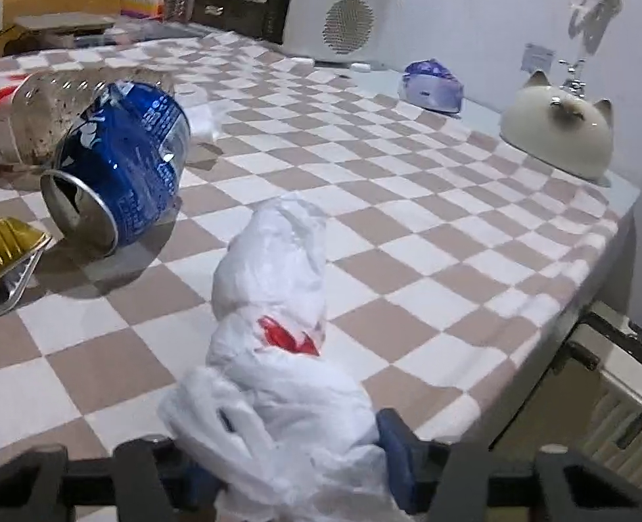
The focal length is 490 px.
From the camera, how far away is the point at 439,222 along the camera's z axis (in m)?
0.352

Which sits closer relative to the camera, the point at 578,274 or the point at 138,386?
the point at 138,386

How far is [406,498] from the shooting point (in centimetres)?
8.9

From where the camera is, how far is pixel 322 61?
0.832 meters

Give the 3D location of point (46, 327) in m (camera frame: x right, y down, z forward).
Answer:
(-0.119, 0.027, 0.187)

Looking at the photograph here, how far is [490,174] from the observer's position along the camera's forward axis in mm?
486

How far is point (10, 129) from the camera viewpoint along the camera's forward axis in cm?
27.4

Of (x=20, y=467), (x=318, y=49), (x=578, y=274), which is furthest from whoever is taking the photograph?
(x=318, y=49)

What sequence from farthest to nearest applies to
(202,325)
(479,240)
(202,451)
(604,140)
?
(604,140)
(479,240)
(202,325)
(202,451)

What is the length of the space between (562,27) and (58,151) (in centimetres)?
83.6

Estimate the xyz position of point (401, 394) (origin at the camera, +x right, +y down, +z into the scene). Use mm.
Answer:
(34, 55, 197)

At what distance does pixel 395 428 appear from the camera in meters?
0.110

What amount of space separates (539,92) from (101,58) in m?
0.615

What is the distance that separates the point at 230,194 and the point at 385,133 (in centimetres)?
25.3

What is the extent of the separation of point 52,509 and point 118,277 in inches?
7.05

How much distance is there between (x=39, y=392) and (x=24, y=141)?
206 millimetres

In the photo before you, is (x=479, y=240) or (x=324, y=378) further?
(x=479, y=240)

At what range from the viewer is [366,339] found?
0.226m

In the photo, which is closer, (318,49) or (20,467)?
(20,467)

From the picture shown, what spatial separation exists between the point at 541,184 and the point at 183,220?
0.385 m

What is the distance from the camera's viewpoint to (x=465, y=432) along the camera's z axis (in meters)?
0.182

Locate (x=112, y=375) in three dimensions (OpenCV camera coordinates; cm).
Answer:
(-8.2, 4.4, 17.5)

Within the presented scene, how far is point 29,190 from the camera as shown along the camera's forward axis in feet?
0.924
